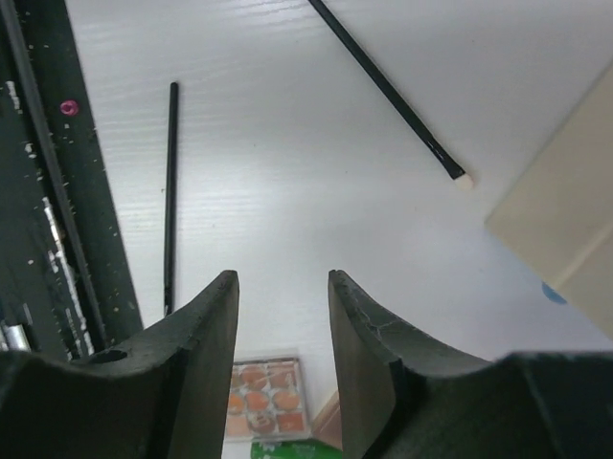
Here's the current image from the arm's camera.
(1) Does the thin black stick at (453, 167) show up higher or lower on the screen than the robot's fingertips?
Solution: higher
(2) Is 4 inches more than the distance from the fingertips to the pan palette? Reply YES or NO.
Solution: NO
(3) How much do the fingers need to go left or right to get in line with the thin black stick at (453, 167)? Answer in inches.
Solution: 4 inches to the right
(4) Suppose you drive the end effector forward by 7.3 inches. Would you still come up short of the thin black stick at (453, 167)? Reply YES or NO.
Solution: NO
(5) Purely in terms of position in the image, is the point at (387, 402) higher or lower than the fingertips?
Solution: lower
